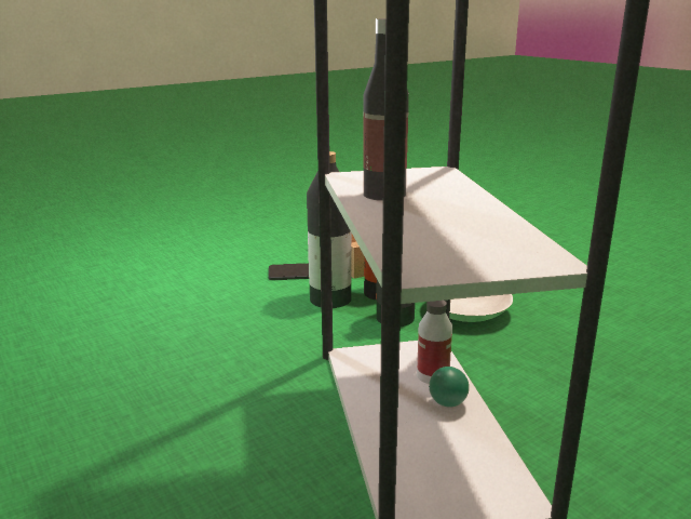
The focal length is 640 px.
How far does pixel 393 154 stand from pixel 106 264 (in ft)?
3.833

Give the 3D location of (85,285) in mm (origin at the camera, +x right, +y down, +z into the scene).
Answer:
(-576, 59, 1431)

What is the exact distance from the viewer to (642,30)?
1.819 ft

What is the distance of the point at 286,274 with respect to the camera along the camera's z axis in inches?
57.57

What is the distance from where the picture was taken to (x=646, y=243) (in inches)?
64.65

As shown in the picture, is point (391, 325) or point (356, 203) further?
point (356, 203)

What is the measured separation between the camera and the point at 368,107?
0.842m

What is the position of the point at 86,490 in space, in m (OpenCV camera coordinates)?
(-0.337, 0.301, 0.841)

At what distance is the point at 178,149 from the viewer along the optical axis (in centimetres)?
267.4

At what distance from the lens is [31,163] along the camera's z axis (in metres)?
2.471

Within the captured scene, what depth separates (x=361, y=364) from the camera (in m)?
1.089

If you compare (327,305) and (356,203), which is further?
(327,305)

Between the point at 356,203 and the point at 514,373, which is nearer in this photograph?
the point at 356,203

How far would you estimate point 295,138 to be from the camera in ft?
9.363

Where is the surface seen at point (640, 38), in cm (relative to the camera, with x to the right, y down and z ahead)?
(25.5, -19.1, 55.6)

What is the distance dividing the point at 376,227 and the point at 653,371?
0.621 meters

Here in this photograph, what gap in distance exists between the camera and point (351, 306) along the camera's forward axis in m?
1.327

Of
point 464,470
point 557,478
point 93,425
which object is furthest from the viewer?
point 93,425

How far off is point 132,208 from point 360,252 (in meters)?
0.859

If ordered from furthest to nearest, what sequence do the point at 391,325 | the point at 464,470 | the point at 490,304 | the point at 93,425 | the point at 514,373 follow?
the point at 490,304, the point at 514,373, the point at 93,425, the point at 464,470, the point at 391,325

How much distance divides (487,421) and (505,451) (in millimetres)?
68

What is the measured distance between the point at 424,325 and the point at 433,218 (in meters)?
0.253

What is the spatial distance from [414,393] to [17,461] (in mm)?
579
